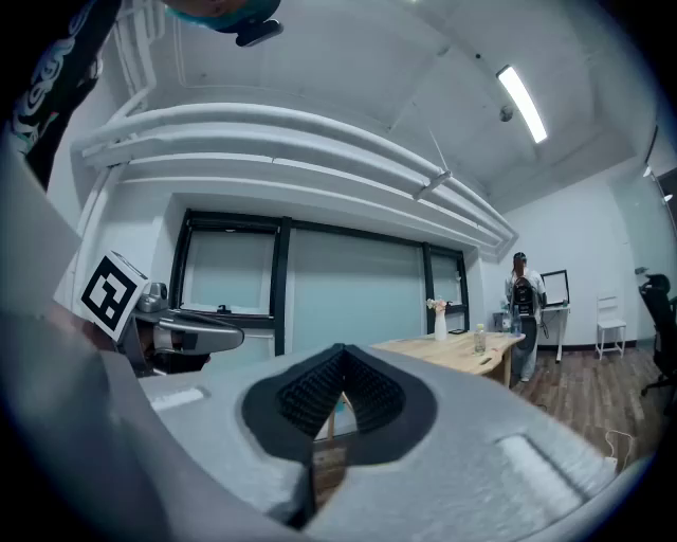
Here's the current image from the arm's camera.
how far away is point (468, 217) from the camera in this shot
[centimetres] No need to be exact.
164 cm
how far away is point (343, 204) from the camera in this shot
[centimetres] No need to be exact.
130 cm
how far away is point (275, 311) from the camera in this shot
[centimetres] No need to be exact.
117 cm
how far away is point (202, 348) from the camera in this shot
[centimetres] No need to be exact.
13 cm
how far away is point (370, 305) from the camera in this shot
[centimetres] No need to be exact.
159 cm
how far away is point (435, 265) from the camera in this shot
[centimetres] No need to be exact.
204 cm
